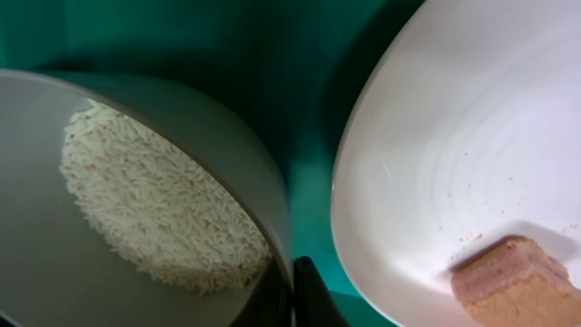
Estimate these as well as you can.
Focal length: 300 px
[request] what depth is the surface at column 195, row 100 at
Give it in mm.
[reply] Somewhere near 94 millimetres.
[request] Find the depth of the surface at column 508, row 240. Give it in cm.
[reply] That's 12.8 centimetres.
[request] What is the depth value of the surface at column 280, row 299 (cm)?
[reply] Somewhere near 6.6 centimetres.
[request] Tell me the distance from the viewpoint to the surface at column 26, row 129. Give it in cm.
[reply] Looks like 9.8 centimetres.
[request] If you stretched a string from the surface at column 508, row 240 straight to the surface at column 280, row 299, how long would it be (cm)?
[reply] Roughly 11.6 centimetres.
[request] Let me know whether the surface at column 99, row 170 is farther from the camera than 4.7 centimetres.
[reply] Yep
